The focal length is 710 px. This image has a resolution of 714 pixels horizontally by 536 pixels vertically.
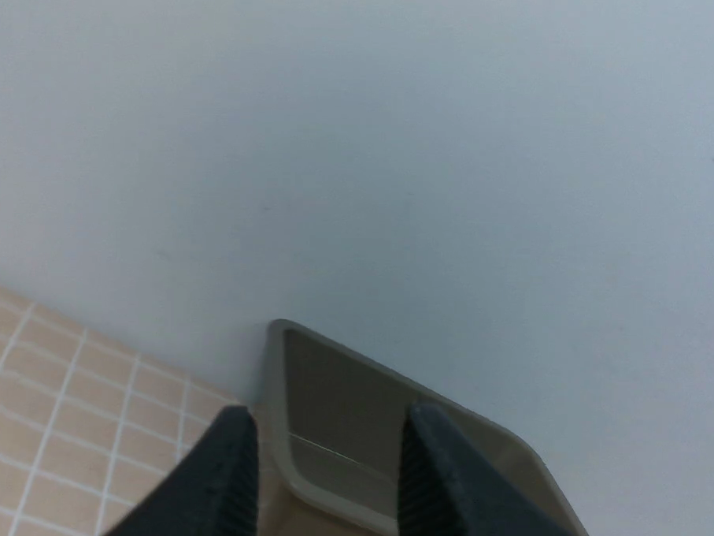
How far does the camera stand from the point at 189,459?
93 mm

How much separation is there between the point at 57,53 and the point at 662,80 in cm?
47.3

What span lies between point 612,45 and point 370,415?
0.37 m

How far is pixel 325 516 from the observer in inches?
17.86

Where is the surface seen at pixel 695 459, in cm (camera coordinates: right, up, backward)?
(35.7, -20.3, -77.4)

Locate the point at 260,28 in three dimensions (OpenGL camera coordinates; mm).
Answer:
(-72, 179, -533)

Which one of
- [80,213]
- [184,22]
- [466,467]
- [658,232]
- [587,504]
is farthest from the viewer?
[587,504]

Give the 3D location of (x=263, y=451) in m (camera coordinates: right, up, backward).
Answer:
(-0.061, -0.120, -0.462)

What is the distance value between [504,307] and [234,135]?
29.0 centimetres

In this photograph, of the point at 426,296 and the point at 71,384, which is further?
the point at 426,296

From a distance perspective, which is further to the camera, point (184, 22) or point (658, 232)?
point (658, 232)

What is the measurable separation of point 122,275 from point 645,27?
18.36 inches

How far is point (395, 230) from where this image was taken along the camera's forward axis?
0.62m

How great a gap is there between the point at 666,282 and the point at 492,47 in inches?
11.07

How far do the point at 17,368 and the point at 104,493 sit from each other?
12.0cm

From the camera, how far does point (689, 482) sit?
78.8 centimetres

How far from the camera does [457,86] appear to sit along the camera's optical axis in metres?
0.57

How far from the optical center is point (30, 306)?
1.888 feet

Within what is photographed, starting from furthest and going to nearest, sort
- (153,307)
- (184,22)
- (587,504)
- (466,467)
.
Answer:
(587,504), (153,307), (184,22), (466,467)

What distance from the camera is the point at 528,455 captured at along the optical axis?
0.69 metres

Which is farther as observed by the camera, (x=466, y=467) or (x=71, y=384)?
(x=71, y=384)

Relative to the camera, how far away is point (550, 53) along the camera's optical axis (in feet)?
1.88

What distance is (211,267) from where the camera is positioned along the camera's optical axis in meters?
0.60
